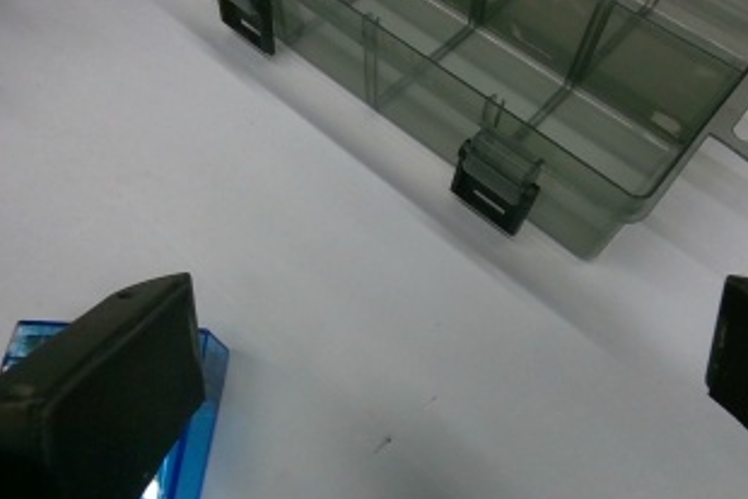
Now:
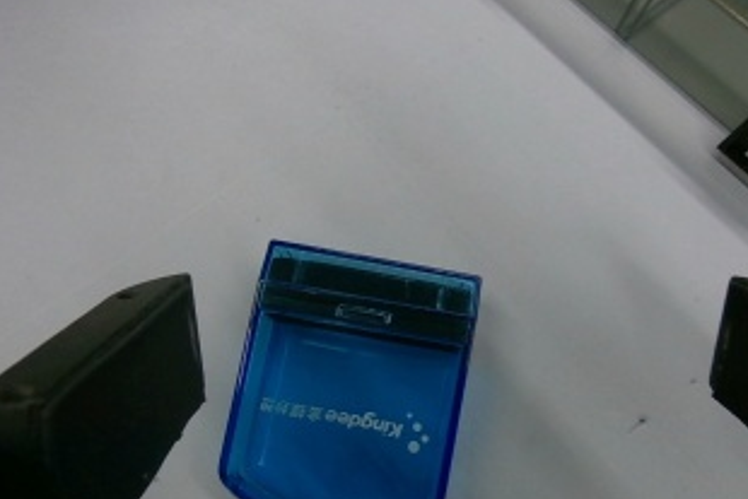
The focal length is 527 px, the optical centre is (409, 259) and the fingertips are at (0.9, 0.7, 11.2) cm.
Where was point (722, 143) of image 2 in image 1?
[452, 185]
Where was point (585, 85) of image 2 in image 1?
[344, 150]
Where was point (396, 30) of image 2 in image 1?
[178, 122]
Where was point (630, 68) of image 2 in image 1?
[384, 132]
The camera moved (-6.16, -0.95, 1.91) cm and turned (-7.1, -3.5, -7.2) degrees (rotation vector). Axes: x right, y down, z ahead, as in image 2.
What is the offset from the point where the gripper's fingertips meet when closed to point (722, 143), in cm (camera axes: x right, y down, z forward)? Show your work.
Match in image 1: (452, 185)
Lens distortion: small
With the camera's turn undone = (452, 185) rotated by (7.1, 3.5, 7.2) degrees = (500, 125)
Shift in x = 500 - 722 = -222 px
Pixels from centre = 500 - 409 = 91 px
Depth = (focal length × move right - pixels from centre × move ahead) / shift = (527 × (-6.16) - 91 × 1.91) / (-222) = (-3246.32 - 173.81) / (-222) = -3420.13 / (-222) = 15.4 cm
Right of the camera ≈ 9.3 cm
Down from the camera ≈ -3.4 cm
From the fingertips = (right, down, depth) - fingertips = (9.3, -3.4, 15.4) - (0.9, 0.7, 11.2) = (8.4, -4.1, 4.2) cm
Would the fingertips close on that exact spot? no
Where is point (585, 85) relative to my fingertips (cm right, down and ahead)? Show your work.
Match in image 1: (344, 150)
Lens distortion: small
With the camera's turn undone = (344, 150) rotated by (7.1, 3.5, 7.2) degrees = (393, 75)
Shift in x = 393 - 585 = -192 px
Pixels from centre = 393 - 409 = -16 px
Depth = (focal length × move right - pixels from centre × move ahead) / shift = (527 × (-6.16) - (-16) × 1.91) / (-192) = (-3246.32 - (-30.56)) / (-192) = -3215.76 / (-192) = 16.7 cm
Right of the camera = (x - centre x) × depth / focal length = (585 - 409) × 16.7 / 527 = 5.6 cm
Down from the camera = (y - centre y) × depth / focal length = (85 - 259) × 16.7 / 527 = -5.5 cm
From the fingertips = (right, down, depth) - fingertips = (5.6, -5.5, 16.7) - (0.9, 0.7, 11.2) = (4.7, -6.2, 5.5) cm
Would the fingertips close on that exact spot? no
